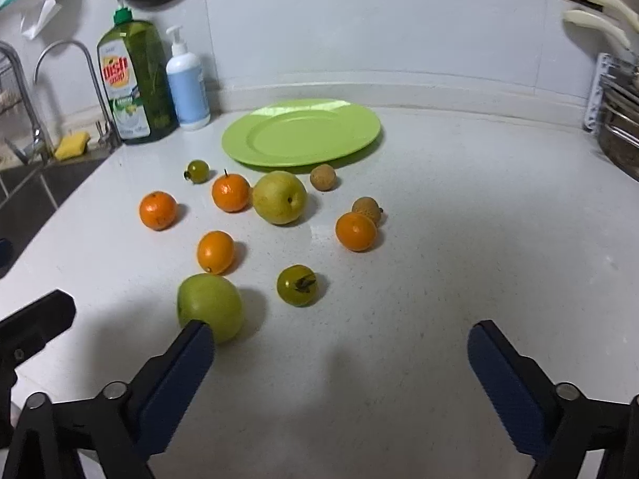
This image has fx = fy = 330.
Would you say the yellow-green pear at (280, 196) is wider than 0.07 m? No
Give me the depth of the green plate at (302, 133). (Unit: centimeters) About 45.7 cm.
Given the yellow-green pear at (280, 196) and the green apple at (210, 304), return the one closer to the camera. The green apple sits closer.
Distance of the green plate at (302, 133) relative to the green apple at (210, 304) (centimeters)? Best guess: 32.7 cm.
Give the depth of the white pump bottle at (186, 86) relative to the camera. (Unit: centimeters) It's roughly 45.8 cm from the lens.
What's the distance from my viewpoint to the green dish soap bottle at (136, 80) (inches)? Approximately 16.4 in.
